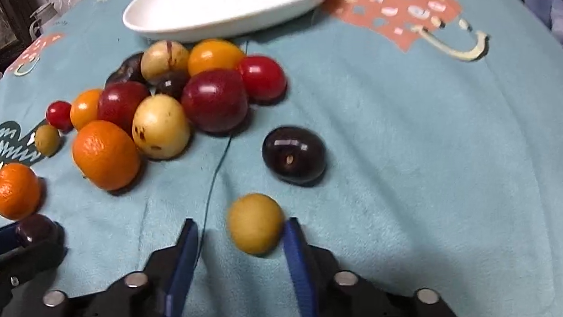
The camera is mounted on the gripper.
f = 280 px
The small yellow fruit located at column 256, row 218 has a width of 2.4 cm.
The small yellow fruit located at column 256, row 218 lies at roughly 11.4 cm from the camera.
